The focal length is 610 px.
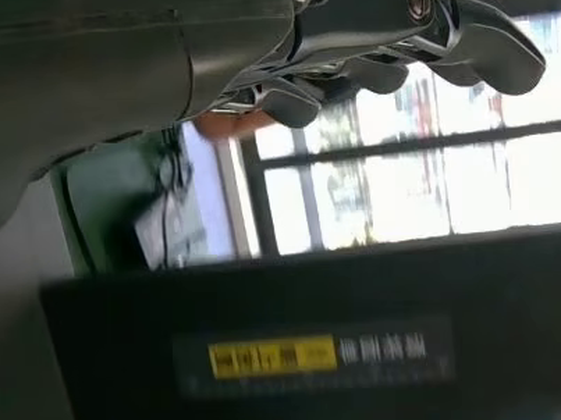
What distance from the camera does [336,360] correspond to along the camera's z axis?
1.448 feet

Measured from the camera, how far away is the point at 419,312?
0.425 m

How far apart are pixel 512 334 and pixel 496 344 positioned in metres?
0.014

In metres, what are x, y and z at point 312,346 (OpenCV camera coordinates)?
(0.025, 0.101, 0.444)

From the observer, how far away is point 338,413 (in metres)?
0.446

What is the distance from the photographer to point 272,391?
1.494 feet

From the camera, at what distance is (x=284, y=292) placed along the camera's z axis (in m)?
0.443

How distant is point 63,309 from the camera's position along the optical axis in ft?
1.591

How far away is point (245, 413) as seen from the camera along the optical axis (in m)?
0.463

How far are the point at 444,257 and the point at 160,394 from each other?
0.241m

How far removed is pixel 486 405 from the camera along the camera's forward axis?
0.422 m

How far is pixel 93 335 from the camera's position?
0.483 metres

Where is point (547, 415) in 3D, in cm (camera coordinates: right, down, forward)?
(19.6, 15.2, 41.3)

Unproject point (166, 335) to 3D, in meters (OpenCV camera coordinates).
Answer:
(-0.083, 0.095, 0.469)
